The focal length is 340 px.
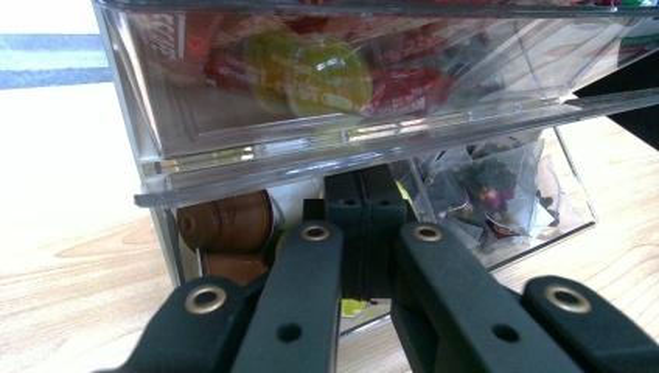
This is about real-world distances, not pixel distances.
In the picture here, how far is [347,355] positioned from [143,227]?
0.558 feet

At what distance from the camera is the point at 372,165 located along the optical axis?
0.114 m

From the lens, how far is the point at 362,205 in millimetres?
88

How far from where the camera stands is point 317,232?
81 millimetres

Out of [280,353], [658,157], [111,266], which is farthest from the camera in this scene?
[658,157]

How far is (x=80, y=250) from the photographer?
0.747 feet

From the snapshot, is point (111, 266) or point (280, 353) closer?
point (280, 353)

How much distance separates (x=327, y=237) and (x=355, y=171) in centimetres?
3.9

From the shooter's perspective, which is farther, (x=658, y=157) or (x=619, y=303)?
(x=658, y=157)

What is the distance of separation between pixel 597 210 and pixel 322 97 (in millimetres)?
365

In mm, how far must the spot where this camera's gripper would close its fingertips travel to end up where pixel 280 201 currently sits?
82

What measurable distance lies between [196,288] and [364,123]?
0.358ft

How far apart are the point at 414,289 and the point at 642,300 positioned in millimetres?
344

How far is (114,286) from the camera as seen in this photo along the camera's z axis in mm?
216

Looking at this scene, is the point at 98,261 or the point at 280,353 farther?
the point at 98,261

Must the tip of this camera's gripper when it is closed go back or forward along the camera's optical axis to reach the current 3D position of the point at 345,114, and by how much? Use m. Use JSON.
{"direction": "forward", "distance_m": 0.041}

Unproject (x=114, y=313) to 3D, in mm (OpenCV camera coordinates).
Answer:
(-133, 78, 206)

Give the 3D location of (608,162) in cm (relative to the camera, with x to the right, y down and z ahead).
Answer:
(35.1, -3.1, 42.1)

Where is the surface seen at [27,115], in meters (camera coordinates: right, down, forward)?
(-0.269, -0.063, 0.298)

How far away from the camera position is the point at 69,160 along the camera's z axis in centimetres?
27.4

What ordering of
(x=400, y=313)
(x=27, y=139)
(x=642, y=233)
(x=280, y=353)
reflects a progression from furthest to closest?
1. (x=642, y=233)
2. (x=27, y=139)
3. (x=400, y=313)
4. (x=280, y=353)

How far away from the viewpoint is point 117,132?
304 millimetres

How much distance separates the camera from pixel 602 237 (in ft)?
1.090

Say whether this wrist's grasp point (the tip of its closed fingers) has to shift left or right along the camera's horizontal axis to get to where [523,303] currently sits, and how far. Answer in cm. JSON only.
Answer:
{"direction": "right", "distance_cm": 3.1}

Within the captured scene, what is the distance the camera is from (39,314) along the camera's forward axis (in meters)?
0.198

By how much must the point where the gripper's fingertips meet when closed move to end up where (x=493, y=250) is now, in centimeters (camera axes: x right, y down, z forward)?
(9.3, 4.3, 9.3)

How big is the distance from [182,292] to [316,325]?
0.027m
